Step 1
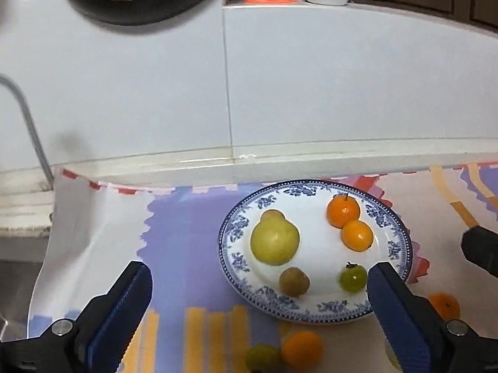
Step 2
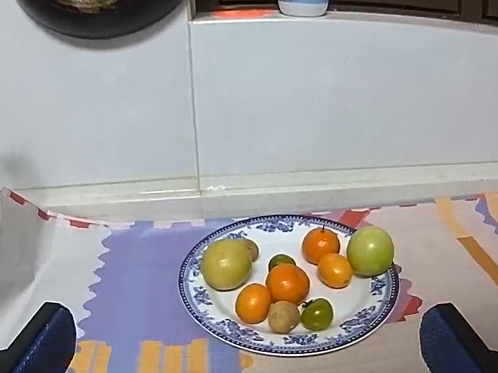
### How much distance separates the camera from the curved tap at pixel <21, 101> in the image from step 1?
0.245 meters

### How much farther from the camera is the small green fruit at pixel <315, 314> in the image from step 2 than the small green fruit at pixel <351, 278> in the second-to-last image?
0.076 meters

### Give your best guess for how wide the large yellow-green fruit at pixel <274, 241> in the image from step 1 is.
0.048 meters

